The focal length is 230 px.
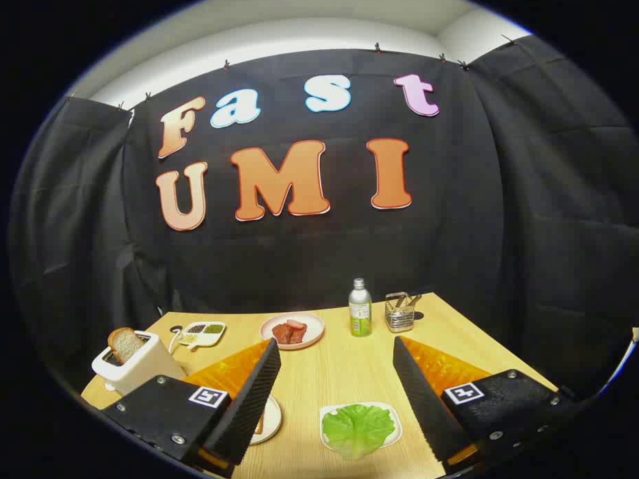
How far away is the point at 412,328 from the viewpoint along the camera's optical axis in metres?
0.554

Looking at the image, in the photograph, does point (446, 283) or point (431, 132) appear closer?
point (431, 132)

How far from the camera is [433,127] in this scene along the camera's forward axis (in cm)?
71.0

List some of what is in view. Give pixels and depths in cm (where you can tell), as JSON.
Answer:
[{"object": "white plate", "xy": [271, 419]}, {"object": "bottle", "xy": [360, 309], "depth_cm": 54.8}, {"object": "wooden table", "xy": [337, 371], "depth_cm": 43.6}, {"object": "lettuce leaf", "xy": [358, 428]}, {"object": "small white tray", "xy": [396, 433]}, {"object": "wire holder", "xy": [401, 312]}]

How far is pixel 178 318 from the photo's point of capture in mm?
728

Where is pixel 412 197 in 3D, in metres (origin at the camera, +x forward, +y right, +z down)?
(0.769, 0.336, -0.179)

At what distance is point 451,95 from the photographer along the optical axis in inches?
26.06

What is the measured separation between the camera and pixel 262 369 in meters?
0.101

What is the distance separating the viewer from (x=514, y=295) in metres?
0.683

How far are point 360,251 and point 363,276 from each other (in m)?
0.113

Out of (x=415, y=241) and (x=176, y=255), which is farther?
(x=176, y=255)

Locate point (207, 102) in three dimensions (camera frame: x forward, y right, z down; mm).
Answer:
(759, -530, -723)

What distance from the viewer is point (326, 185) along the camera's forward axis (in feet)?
2.588

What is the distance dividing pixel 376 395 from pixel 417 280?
58.6cm

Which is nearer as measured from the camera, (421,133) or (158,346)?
(158,346)

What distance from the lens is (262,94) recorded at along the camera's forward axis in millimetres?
735

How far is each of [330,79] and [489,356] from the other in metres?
1.174

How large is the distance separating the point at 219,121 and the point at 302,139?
395 mm
